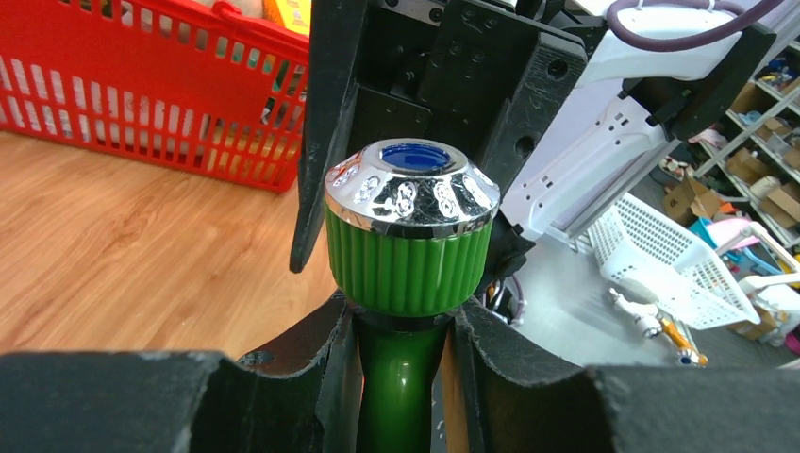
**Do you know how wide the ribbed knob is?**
1.4 in

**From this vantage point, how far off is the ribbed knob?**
3.1 in

